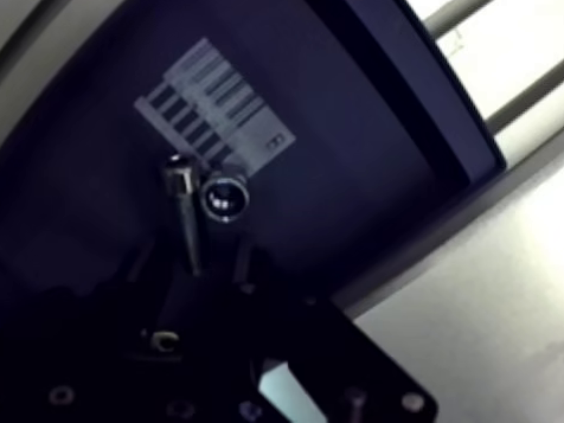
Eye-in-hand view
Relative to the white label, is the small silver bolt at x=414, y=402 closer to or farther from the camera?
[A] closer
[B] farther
A
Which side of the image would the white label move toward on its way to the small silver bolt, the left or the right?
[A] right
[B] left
A
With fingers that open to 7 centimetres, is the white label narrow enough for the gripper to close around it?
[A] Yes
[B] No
A
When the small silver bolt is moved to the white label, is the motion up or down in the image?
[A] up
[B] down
A
